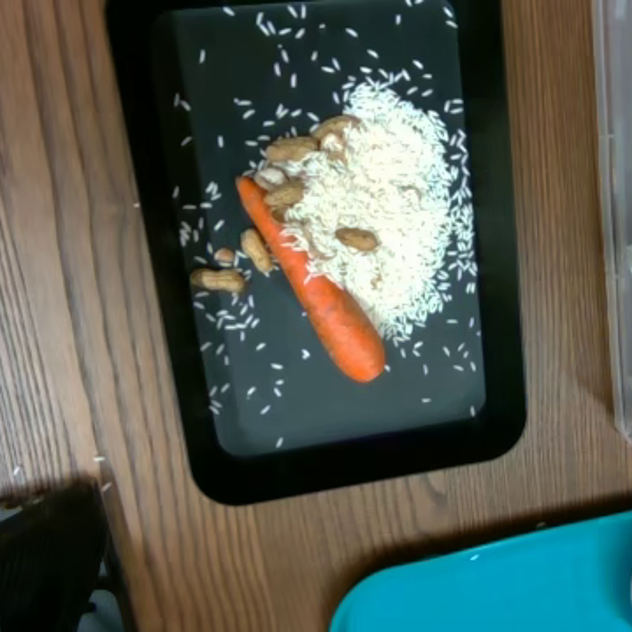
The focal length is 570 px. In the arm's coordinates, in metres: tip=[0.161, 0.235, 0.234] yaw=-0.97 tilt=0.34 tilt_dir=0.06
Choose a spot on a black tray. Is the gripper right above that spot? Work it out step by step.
Black tray: pixel (344, 432)
Where the gripper would land: (298, 309)
Offset right in the picture ≈ 0.028 m
Offset up in the picture ≈ -0.076 m
Picture right, in the arm's axes = (cos(yaw), sin(yaw)) = (cos(-0.97), sin(-0.97)) = (0.565, -0.825)
Picture up, in the arm's axes = (-sin(yaw), cos(yaw)) = (0.825, 0.565)
Move = offset right · picture right + offset up · picture up = 0.028 · (0.565, -0.825) + (-0.076) · (0.825, 0.565) = (-0.047, -0.066) m
New position = tip + move = (0.161, 0.235) + (-0.047, -0.066) = (0.114, 0.169) m
Length of the move = √((-0.047)² + (-0.066)²) = 0.081 m
Lined up (within 0.02 m)? 0.081 ≥ 0.02, so no
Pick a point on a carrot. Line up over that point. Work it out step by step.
Carrot: pixel (348, 336)
Where the gripper would land: (298, 309)
Offset right in the picture ≈ 0.026 m
Offset up in the picture ≈ -0.012 m
Picture right, in the arm's axes = (cos(yaw), sin(yaw)) = (cos(-0.97), sin(-0.97)) = (0.565, -0.825)
Picture up, in the arm's axes = (-sin(yaw), cos(yaw)) = (0.825, 0.565)
Move = offset right · picture right + offset up · picture up = 0.026 · (0.565, -0.825) + (-0.012) · (0.825, 0.565) = (0.005, -0.028) m
New position = tip + move = (0.161, 0.235) + (0.005, -0.028) = (0.166, 0.207) m
Length of the move = √(0.005² + (-0.028)²) = 0.028 m
Lined up to begin with (within 0.02 m)? 0.028 ≥ 0.02, so no
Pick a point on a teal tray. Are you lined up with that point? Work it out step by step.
Teal tray: pixel (543, 580)
Where the gripper would land: (298, 309)
Offset right in the picture ≈ 0.165 m
Offset up in the picture ≈ -0.191 m
Picture right, in the arm's axes = (cos(yaw), sin(yaw)) = (cos(-0.97), sin(-0.97)) = (0.565, -0.825)
Picture up, in the arm's axes = (-sin(yaw), cos(yaw)) = (0.825, 0.565)
Move = offset right · picture right + offset up · picture up = 0.165 · (0.565, -0.825) + (-0.191) · (0.825, 0.565) = (-0.064, -0.244) m
New position = tip + move = (0.161, 0.235) + (-0.064, -0.244) = (0.097, -0.009) m
Length of the move = √((-0.064)² + (-0.244)²) = 0.252 m
Lined up (within 0.02 m)? 0.252 ≥ 0.02, so no
